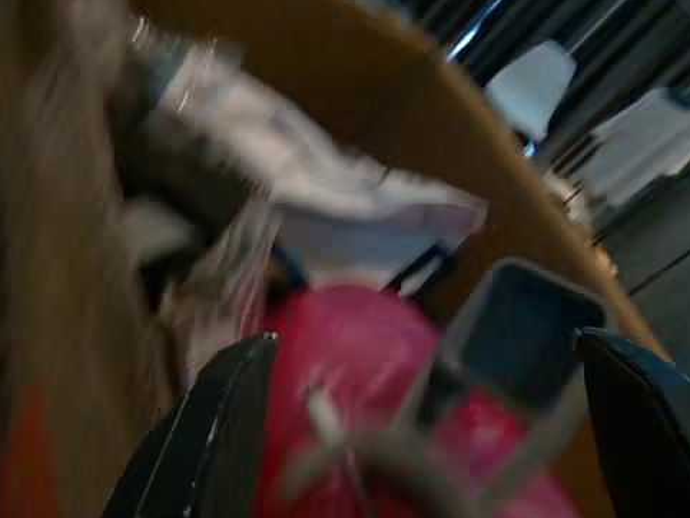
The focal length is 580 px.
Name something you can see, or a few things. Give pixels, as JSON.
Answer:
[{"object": "pink bag", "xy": [392, 501]}]

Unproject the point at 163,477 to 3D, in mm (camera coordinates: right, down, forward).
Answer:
(-21, 26, 69)

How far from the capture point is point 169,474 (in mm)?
70

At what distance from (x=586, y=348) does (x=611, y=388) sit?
13 mm

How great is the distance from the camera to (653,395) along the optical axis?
0.077m

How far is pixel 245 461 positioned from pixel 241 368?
1.4 cm

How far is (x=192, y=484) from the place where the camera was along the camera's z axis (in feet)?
0.224

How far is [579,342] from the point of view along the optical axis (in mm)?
103

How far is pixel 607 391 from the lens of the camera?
3.53 inches

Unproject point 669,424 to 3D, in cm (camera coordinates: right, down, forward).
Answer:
(4.2, 2.2, 7.3)

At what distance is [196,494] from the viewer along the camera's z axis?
0.068 m

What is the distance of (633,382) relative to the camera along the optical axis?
0.268 ft

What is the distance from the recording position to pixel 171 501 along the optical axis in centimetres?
6.6
